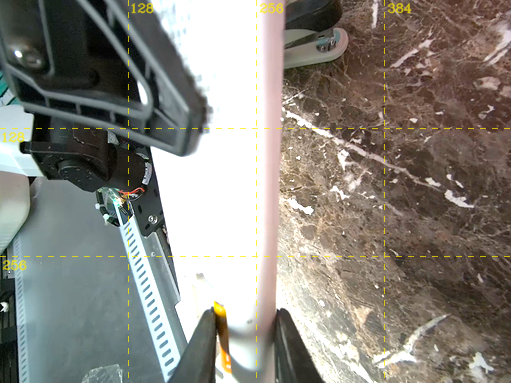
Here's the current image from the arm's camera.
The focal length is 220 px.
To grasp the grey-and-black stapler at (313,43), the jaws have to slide right.
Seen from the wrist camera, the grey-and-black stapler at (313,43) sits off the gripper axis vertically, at 128 mm up.
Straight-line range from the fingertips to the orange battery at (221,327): 13 mm.
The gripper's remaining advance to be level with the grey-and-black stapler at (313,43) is 255 mm.
